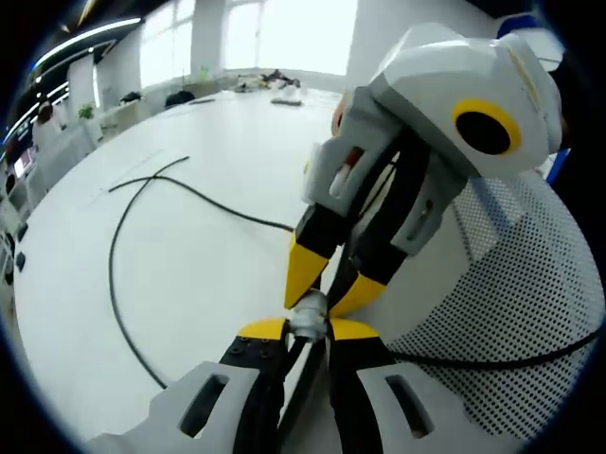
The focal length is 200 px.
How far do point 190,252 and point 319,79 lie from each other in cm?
247.1

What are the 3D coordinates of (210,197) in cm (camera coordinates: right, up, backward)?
(-17.1, 5.7, -32.8)

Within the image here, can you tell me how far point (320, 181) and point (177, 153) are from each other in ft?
1.75

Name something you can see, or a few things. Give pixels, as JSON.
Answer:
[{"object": "small grey cable gland", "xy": [309, 316]}]

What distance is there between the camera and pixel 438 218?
0.10 m

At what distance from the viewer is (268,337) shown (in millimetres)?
84

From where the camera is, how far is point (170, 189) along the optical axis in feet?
1.09

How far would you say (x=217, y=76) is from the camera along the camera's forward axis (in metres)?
1.86

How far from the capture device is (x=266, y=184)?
370 millimetres

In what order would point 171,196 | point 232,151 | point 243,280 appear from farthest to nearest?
point 232,151 → point 171,196 → point 243,280

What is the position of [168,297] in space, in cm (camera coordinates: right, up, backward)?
(-17.0, -8.5, -19.4)

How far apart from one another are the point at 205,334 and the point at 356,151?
0.22 metres

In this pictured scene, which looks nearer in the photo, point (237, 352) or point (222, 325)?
point (237, 352)

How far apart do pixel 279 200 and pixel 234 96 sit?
114.3 cm

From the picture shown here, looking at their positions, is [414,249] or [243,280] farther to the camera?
[243,280]

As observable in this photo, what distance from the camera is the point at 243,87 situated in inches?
44.85

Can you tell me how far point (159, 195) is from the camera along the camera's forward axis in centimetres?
31.8

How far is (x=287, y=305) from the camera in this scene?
11.9 centimetres
